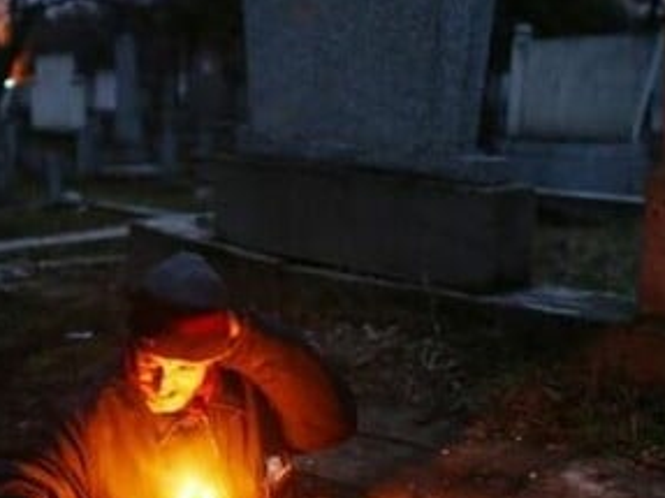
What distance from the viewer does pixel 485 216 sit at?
597cm

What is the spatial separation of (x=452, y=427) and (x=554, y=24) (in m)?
17.1

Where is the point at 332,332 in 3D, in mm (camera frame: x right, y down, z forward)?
(-2, 488, 6200)

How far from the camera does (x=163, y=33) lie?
1102 inches

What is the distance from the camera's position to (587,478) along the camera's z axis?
4.15 m

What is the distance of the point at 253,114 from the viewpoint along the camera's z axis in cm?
738

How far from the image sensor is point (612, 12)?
27.2 metres

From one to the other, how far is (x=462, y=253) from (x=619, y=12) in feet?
78.7

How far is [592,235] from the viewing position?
9.15 m

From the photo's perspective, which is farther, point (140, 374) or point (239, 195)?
point (239, 195)

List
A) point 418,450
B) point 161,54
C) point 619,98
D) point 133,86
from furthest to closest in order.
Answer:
point 161,54 → point 133,86 → point 619,98 → point 418,450

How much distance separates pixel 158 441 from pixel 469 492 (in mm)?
1717

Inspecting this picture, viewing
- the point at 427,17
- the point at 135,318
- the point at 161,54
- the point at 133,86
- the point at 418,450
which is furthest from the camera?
the point at 161,54

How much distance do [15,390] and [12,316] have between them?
2.08m

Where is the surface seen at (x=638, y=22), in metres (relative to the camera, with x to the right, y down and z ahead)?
(8.22, -6.12, 28.82)

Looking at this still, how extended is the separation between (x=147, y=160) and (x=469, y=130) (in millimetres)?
15514

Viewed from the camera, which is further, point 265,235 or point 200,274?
point 265,235

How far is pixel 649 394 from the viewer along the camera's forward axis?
197 inches

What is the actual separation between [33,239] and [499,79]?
11719 mm

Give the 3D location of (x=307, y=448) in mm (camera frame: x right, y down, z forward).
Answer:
(-74, 572, 3043)

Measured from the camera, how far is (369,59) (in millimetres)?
6631

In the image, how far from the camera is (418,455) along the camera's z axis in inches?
175

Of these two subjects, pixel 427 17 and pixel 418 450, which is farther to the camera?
pixel 427 17
